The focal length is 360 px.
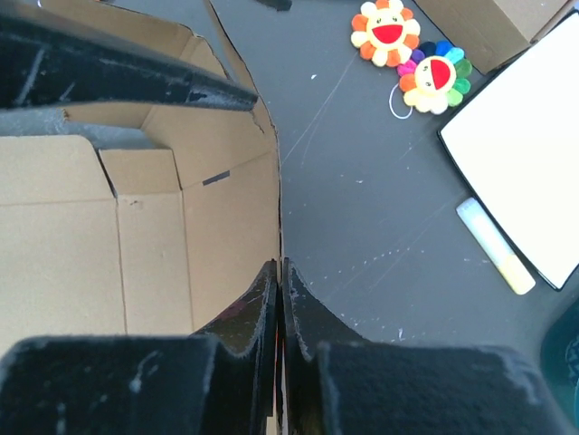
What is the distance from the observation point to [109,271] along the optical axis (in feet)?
1.017

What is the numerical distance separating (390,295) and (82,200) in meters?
0.302

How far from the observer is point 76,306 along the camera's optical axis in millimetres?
303

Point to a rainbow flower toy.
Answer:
[436, 77]

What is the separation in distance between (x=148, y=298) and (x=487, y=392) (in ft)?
1.067

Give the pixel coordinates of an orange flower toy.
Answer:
(386, 27)

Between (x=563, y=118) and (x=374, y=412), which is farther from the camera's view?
(x=563, y=118)

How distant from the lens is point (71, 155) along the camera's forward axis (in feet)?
0.986

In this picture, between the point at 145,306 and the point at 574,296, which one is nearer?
the point at 145,306

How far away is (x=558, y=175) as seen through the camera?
14.86 inches

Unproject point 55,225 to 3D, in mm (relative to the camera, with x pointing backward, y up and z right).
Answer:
(-298, -4, -199)

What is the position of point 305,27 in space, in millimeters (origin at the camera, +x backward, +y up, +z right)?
(-347, 190, 16)

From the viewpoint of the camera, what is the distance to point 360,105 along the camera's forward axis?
35.6cm

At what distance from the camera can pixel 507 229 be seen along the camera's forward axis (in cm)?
36.5

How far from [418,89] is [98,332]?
14.83 inches

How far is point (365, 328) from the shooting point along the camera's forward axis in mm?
356

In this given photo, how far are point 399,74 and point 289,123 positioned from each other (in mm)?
127

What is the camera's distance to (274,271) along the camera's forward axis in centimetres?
13.1

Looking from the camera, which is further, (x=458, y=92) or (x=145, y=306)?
(x=458, y=92)
